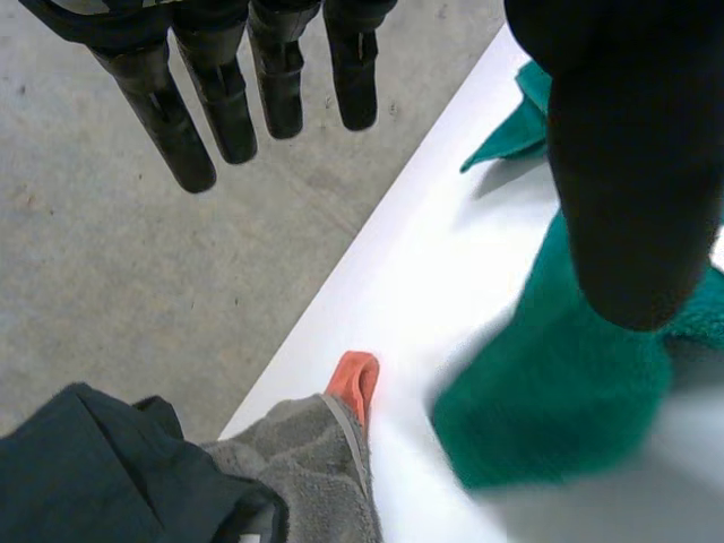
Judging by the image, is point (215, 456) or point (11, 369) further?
point (11, 369)

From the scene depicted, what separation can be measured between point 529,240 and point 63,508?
0.375 meters

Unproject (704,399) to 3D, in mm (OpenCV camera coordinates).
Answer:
(149, 54, 192)

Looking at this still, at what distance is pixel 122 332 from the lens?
63.9 centimetres

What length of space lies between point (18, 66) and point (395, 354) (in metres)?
0.610

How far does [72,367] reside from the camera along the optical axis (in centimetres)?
62.0

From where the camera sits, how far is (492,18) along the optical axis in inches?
32.85

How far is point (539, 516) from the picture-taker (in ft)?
0.714

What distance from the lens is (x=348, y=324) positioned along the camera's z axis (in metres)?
0.545

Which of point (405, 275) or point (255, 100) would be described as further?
point (255, 100)

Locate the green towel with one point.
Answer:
(566, 397)

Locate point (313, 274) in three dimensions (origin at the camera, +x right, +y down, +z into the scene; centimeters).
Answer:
(-8.2, -0.2, 74.0)

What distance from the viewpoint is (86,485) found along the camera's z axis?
0.941 feet

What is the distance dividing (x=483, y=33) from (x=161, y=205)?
656 millimetres

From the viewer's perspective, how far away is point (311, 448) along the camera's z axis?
0.331m

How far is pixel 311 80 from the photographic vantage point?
2.350 feet

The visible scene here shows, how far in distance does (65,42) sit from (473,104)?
1.902 ft

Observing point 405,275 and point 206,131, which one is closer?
point 405,275
